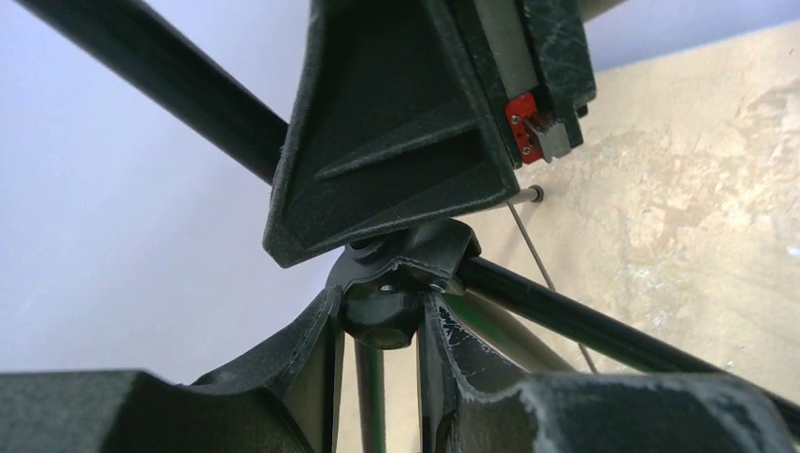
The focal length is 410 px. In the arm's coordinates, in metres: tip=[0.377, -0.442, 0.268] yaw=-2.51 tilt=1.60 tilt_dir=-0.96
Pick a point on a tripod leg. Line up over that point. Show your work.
Tripod leg: pixel (368, 356)
Where the gripper would land: (384, 298)
Error right in the image ≈ -0.009 m
Error up in the image ≈ -0.019 m
Image right, in the arm's axes = (cos(yaw), sin(yaw)) = (cos(-2.51), sin(-2.51)) = (-0.807, -0.590)
Image up, in the arm's axes = (-sin(yaw), cos(yaw)) = (0.590, -0.807)
Move = error right * image right + error up * image up = -0.009 * (-0.807, -0.590) + (-0.019) * (0.590, -0.807) = (-0.004, 0.021) m
Goal = tip + move = (0.377, -0.442) + (-0.004, 0.021) = (0.373, -0.421) m
Length of the move = sqrt((-0.004)^2 + 0.021^2) = 0.021 m
Lined up before the move (within 0.02 m)? 0.021 >= 0.02, so no
